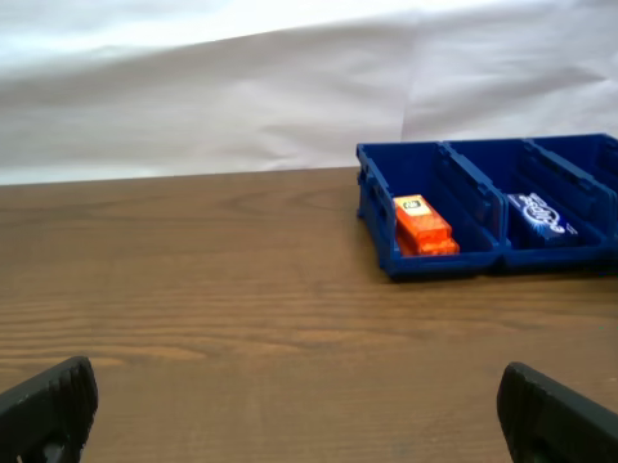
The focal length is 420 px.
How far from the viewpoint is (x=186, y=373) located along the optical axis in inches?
11.95

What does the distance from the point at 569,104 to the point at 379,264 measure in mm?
426

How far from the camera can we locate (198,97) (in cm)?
55.7

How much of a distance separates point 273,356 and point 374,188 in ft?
0.623

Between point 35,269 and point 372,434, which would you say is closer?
point 372,434

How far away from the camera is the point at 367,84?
0.570 metres

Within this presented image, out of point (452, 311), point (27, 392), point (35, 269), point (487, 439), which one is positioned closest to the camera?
point (27, 392)

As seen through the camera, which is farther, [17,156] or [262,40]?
[17,156]

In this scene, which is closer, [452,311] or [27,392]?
[27,392]

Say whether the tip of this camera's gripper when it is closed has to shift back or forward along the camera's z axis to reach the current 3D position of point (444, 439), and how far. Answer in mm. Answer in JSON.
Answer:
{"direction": "forward", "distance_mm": 166}

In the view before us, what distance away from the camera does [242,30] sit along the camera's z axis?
52.0cm

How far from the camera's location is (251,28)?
0.520 metres

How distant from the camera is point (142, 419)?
270mm

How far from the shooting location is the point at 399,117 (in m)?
0.599

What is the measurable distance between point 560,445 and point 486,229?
344mm

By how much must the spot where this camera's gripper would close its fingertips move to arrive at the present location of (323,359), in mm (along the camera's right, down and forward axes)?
(15, 61, 221)

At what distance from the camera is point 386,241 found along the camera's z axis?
38.1 cm

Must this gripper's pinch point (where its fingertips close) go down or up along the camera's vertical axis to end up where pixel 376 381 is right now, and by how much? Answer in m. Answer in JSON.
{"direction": "down", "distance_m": 0.071}

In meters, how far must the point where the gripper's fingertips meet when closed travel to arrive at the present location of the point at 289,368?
0.223

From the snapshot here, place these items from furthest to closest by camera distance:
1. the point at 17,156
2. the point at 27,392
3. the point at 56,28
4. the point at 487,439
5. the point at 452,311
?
the point at 17,156 → the point at 56,28 → the point at 452,311 → the point at 487,439 → the point at 27,392

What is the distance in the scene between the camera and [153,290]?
38.5cm

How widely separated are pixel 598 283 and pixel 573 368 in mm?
123

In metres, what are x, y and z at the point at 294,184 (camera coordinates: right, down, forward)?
(-0.021, -0.066, 0.583)

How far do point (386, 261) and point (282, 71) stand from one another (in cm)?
31.0

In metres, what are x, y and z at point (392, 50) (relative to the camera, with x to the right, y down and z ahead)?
(0.108, -0.237, 0.550)

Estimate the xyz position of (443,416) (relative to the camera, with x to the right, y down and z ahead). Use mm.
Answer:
(88, 121, 276)

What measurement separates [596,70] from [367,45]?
0.331 meters
